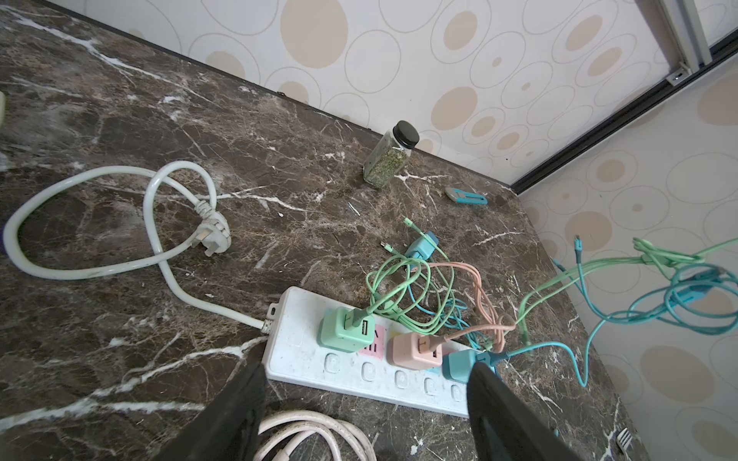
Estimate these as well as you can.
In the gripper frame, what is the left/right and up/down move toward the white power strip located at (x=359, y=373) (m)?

left by 0.003 and down by 0.151

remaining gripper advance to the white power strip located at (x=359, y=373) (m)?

0.112

